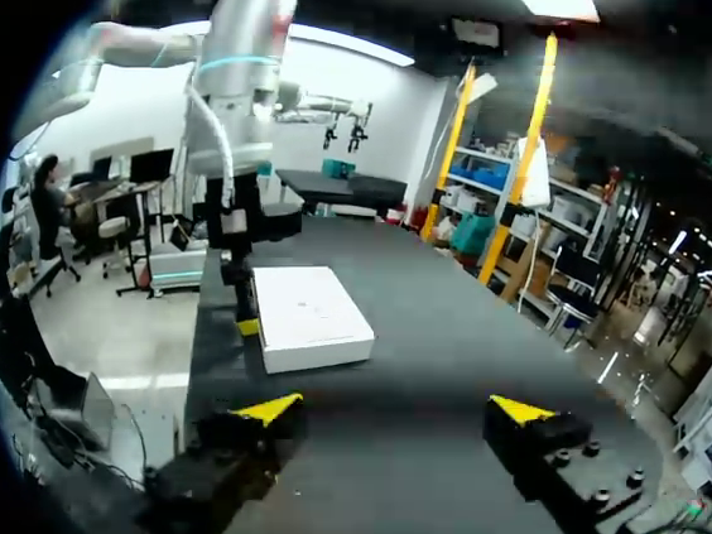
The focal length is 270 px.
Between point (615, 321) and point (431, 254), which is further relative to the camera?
point (615, 321)

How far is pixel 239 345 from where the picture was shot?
32.4 centimetres

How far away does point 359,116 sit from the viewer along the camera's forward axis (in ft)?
4.610

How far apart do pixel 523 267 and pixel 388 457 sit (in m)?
2.527

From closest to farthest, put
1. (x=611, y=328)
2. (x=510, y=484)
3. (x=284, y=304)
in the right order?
(x=510, y=484) → (x=284, y=304) → (x=611, y=328)

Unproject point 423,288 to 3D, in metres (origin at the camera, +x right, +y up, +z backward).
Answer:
(0.154, -0.048, -0.591)

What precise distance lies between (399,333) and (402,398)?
13.4 centimetres

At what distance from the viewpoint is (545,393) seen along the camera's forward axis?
12.55 inches

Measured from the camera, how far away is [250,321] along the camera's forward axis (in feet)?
0.989

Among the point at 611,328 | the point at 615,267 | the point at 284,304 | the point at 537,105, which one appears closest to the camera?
the point at 284,304

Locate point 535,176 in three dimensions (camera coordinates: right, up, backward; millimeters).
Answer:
(553, 311, -663)

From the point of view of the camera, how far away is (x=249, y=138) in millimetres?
222

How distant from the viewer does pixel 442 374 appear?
1.122 ft

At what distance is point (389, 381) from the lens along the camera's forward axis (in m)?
0.315

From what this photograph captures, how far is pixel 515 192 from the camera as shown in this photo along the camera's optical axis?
70.5 cm

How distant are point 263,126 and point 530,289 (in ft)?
9.729

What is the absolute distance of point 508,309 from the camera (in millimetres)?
580

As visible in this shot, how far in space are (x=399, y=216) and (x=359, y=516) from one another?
11.968 feet

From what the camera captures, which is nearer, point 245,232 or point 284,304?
point 245,232

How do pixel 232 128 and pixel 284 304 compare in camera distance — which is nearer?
pixel 232 128

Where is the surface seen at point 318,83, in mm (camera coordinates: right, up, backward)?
(-528, 2232, -2637)

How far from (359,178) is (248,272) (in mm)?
1423

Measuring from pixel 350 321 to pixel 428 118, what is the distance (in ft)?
12.420
